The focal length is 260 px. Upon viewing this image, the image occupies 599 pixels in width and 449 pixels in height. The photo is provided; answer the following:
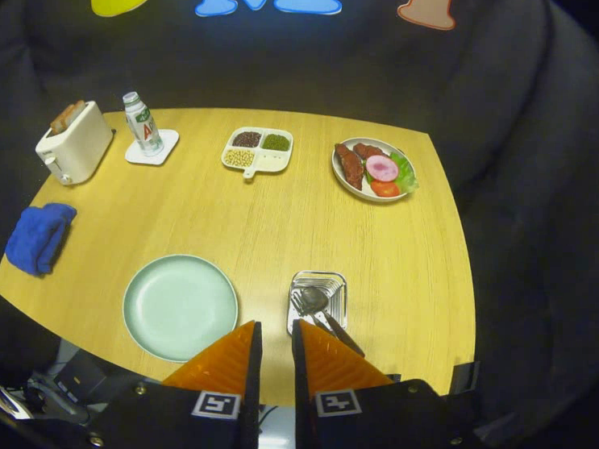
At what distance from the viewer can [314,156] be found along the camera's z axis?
59.9 cm

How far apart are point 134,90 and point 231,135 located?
1.433 feet

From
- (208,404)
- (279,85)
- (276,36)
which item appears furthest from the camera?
(279,85)

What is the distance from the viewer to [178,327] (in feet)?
1.153

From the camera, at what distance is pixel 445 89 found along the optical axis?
53.4 cm

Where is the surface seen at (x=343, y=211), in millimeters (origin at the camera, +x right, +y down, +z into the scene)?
(86, -29, 512)

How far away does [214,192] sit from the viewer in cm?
51.9

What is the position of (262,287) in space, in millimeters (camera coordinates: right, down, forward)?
(-58, 117, 412)

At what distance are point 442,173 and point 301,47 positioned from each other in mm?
504

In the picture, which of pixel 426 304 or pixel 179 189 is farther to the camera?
pixel 179 189

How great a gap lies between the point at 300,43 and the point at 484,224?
0.703 m

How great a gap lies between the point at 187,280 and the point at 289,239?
19.5cm

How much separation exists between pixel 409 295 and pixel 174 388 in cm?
43.1

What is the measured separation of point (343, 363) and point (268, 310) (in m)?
0.314

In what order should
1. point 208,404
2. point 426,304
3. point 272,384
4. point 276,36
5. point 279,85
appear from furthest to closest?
1. point 279,85
2. point 276,36
3. point 426,304
4. point 272,384
5. point 208,404

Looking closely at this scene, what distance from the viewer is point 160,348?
32.3 centimetres

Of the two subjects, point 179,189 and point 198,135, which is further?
point 198,135

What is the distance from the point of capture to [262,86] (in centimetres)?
62.6

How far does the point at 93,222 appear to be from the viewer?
0.449 meters

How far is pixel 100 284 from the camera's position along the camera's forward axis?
0.375 meters

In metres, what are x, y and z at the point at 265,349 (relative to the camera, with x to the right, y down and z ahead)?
(-0.046, 0.214, 0.351)

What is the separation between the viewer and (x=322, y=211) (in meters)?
0.509
